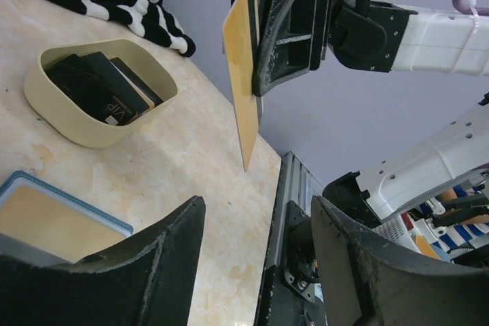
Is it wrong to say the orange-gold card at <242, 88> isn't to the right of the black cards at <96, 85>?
yes
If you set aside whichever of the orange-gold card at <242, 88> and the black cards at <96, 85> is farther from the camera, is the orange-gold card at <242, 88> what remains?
yes
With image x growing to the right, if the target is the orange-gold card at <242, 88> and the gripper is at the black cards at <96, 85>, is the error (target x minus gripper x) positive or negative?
positive
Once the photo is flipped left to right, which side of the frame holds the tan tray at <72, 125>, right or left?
right
